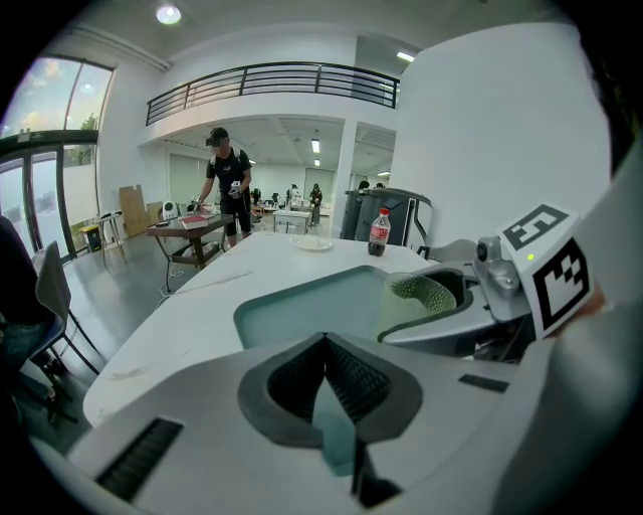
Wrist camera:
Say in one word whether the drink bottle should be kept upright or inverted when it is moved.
Upright
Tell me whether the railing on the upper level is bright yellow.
No, it's black.
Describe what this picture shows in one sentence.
A wide-angle view past a gripper shows a white table with a tray, a plate and a bottle of dark drink, in a bright, high-ceilinged room where a person in a black cap stands at another table.
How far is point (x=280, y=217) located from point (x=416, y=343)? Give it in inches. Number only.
122.6
